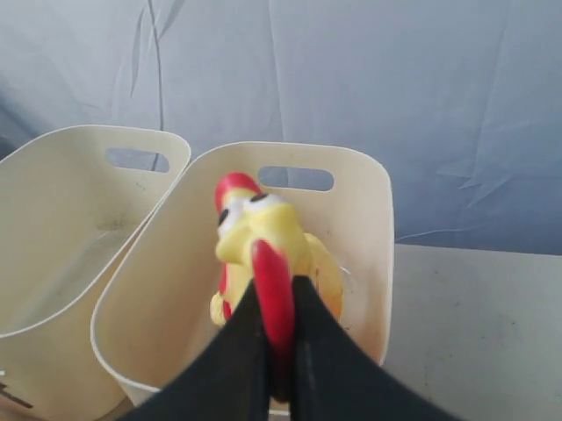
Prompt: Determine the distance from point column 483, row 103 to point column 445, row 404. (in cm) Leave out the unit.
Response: 33.4

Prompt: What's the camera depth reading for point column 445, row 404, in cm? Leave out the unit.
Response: 35.4

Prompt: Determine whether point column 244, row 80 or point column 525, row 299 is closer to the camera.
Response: point column 525, row 299

